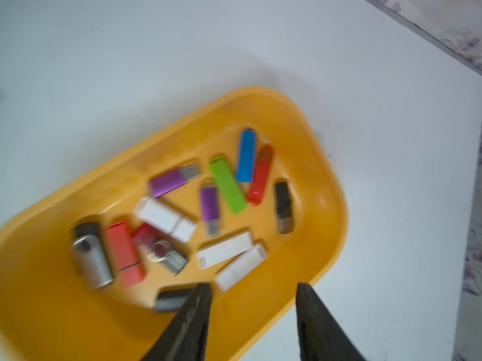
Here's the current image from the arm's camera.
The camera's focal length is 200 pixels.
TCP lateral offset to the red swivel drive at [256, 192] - right: 9 mm
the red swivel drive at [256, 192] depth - 211 mm
